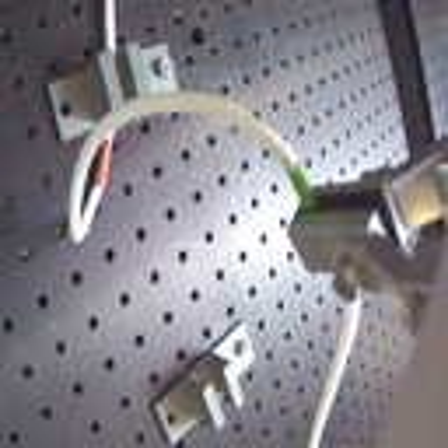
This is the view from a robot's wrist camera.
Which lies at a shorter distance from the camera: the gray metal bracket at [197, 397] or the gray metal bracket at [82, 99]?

gray metal bracket at [82, 99]

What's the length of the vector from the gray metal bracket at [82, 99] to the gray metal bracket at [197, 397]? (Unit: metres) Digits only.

0.173

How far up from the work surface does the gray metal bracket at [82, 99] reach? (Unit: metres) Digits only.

0.032

